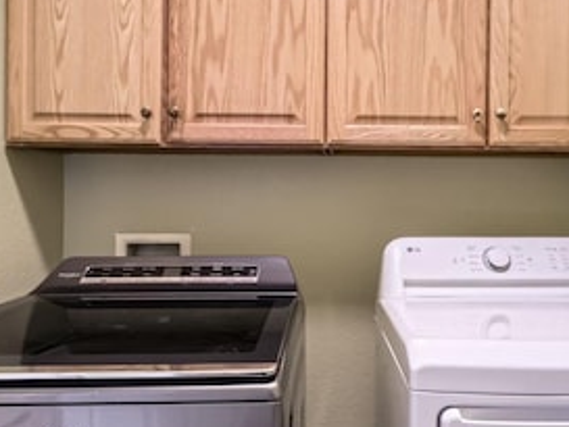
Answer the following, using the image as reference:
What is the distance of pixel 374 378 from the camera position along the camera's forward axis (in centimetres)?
174

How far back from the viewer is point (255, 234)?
71.3 inches

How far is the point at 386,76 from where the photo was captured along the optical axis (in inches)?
56.4

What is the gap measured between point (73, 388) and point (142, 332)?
0.92 feet

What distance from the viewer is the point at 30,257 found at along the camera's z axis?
1675mm

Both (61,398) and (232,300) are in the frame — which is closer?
(61,398)

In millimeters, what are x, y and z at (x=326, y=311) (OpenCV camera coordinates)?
(142, 310, 1803)

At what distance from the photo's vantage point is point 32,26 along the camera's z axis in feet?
4.97

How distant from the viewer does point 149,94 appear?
58.3 inches

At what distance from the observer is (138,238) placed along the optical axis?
1.84 m

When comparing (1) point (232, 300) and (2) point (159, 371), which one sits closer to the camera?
(2) point (159, 371)

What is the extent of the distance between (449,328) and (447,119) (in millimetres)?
576

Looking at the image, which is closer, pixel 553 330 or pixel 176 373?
pixel 176 373

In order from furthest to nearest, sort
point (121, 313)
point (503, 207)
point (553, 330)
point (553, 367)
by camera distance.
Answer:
point (503, 207), point (121, 313), point (553, 330), point (553, 367)

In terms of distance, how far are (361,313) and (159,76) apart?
93cm

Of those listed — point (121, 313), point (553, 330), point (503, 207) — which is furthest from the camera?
point (503, 207)

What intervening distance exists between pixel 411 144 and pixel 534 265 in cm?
47

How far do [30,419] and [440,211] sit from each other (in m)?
1.27

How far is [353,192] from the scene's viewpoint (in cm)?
178

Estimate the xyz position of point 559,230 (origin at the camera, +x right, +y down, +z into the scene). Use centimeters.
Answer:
(88, 5, 171)

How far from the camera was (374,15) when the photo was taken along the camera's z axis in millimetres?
1423

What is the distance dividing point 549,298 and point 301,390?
688 mm

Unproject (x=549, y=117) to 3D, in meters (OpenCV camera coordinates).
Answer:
(0.69, -0.25, 1.40)
